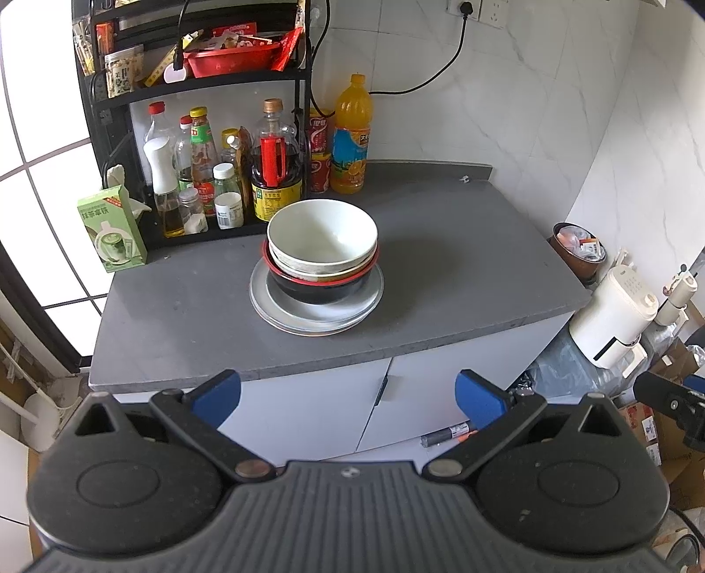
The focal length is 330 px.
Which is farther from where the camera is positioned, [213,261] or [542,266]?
[542,266]

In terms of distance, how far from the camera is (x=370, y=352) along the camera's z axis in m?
0.469

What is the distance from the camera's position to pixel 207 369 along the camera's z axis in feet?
1.361

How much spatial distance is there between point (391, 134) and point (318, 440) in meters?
0.780

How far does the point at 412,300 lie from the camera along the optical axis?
0.536 m

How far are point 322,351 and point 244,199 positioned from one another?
0.341 m

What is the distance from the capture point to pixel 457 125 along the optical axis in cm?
74.7

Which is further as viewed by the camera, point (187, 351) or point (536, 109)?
point (536, 109)

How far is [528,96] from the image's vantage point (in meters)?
0.702

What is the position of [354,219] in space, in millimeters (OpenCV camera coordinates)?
(8, -113, 484)

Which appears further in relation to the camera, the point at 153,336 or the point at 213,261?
the point at 213,261

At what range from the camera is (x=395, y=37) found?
545mm

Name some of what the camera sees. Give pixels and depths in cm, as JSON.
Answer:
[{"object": "black bowl", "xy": [317, 289], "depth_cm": 42.4}, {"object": "white bowl", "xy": [324, 235], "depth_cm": 49.8}, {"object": "orange juice bottle", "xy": [351, 134], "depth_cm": 62.5}, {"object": "counter", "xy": [463, 273], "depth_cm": 59.0}]

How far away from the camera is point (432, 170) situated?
819 mm

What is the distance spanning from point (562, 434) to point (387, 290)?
0.484m

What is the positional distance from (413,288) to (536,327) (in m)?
0.287

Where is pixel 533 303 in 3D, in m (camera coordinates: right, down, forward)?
(0.350, 0.015, 0.557)

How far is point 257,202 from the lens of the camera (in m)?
0.583
